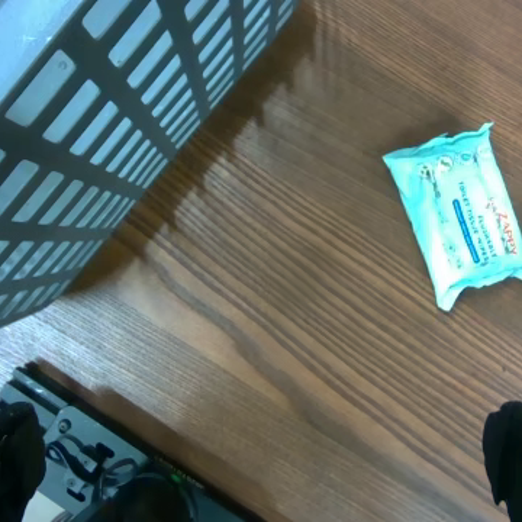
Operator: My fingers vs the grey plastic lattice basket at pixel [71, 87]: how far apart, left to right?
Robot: Estimate: 7 centimetres to the left.
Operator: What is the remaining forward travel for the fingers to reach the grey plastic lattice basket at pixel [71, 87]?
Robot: Approximately 9 centimetres.
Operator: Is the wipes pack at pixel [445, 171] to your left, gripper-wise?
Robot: No.
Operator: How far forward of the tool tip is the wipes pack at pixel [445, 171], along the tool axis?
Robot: I'd say 27 centimetres.
